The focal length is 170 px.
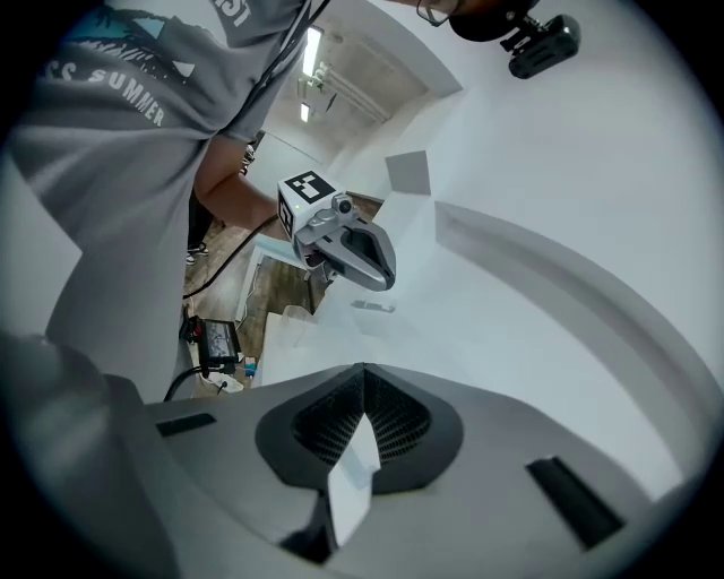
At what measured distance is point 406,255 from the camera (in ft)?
2.617

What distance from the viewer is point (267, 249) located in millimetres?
1050

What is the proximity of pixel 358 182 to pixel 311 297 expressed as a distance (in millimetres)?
1523

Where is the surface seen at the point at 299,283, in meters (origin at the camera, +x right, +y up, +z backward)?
(-0.904, 0.051, -2.367)

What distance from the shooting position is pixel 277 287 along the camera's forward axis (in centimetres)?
199.2

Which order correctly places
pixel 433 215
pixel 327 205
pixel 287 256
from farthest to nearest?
pixel 287 256
pixel 433 215
pixel 327 205

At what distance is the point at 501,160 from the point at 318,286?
2215 millimetres

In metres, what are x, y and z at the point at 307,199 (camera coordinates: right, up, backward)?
(-0.073, 0.116, -0.206)

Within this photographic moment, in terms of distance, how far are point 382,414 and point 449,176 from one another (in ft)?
2.916

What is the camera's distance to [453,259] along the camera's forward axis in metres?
0.703

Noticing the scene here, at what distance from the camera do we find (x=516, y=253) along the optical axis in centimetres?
48.7

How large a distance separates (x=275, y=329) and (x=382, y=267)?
493 millimetres

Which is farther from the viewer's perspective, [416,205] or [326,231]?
[416,205]

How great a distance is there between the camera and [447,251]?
2.420ft

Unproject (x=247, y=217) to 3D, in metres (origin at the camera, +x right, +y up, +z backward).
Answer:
(-0.208, 0.125, -0.263)

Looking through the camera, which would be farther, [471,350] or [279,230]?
[471,350]

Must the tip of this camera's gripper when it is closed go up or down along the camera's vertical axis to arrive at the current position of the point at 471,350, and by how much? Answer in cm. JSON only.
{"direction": "down", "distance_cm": 17.4}

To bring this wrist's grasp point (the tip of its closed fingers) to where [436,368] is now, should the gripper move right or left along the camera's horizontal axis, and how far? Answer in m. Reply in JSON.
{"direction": "right", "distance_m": 0.290}

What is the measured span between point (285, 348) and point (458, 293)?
26.55 inches

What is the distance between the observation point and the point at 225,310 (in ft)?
4.219

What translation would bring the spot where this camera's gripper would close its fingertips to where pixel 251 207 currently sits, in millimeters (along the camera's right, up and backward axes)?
(-190, 195, -151)

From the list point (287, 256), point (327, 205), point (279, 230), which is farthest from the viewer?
point (287, 256)

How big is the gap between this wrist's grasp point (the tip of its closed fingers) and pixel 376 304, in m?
0.465

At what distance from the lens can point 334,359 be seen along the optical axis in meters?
0.578

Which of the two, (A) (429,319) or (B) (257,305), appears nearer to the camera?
(A) (429,319)

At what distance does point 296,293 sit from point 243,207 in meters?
1.985

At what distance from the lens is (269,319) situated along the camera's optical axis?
55.6 centimetres
